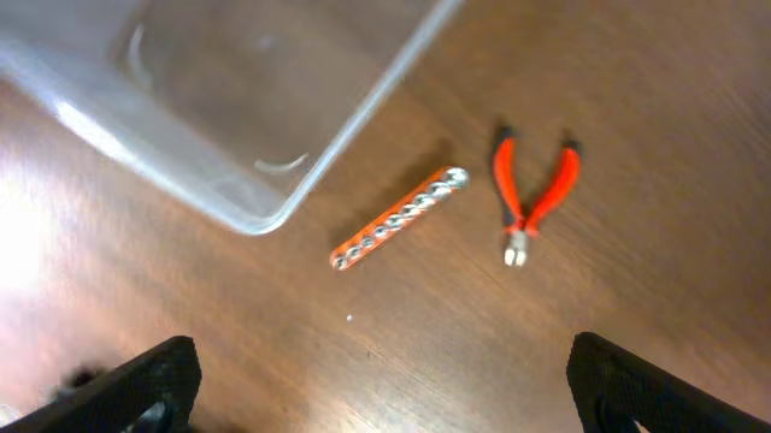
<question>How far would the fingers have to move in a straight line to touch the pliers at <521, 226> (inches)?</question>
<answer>~9.7 inches</answer>
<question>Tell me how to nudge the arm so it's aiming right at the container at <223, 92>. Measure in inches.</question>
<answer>left by 4.7 inches, up by 1.1 inches</answer>
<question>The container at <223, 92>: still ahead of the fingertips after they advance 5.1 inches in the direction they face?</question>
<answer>yes</answer>
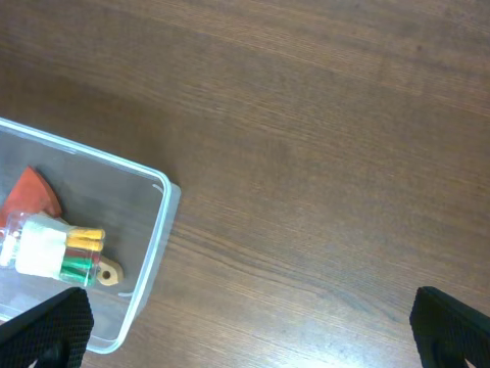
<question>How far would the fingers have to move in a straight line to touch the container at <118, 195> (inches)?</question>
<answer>~14.4 inches</answer>
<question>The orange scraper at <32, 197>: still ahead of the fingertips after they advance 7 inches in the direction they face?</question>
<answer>yes</answer>
